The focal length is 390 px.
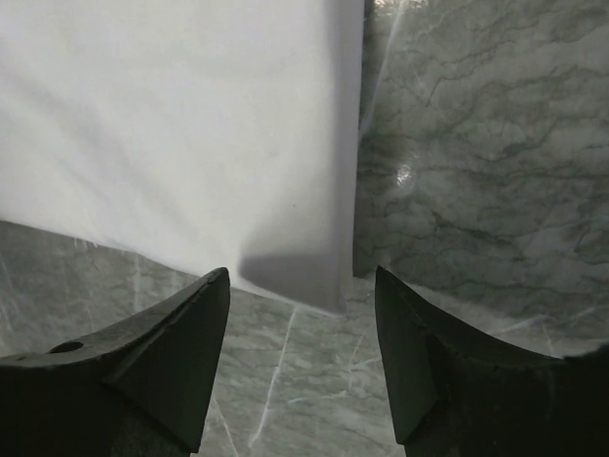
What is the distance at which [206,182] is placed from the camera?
0.152 meters

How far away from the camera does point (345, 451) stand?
0.224m

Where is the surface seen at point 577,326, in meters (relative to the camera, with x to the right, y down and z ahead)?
(0.094, 0.034, 0.129)

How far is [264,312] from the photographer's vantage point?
20.2 centimetres

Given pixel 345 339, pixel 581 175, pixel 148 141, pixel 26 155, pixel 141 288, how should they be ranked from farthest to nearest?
pixel 141 288, pixel 26 155, pixel 345 339, pixel 148 141, pixel 581 175

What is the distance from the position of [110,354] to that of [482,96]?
115mm

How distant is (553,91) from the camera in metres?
0.104

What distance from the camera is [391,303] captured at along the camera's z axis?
11.1 centimetres

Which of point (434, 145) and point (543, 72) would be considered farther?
point (434, 145)

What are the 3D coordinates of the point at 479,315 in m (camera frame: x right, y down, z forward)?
(0.066, 0.033, 0.145)

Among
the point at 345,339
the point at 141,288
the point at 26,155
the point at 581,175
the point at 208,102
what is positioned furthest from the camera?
the point at 141,288

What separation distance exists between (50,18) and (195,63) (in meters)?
0.078

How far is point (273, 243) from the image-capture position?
14.4 centimetres

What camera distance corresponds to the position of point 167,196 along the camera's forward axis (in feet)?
0.546

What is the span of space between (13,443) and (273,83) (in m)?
0.104

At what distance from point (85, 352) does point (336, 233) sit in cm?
8.2

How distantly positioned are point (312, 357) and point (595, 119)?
15.6 centimetres

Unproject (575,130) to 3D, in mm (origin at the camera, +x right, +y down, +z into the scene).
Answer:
(76, -27, 106)

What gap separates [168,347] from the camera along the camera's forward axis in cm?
8.8

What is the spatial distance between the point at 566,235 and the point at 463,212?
0.032m

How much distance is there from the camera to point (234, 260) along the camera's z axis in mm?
158

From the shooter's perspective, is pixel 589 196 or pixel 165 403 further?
pixel 589 196

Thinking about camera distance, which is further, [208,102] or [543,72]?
[208,102]
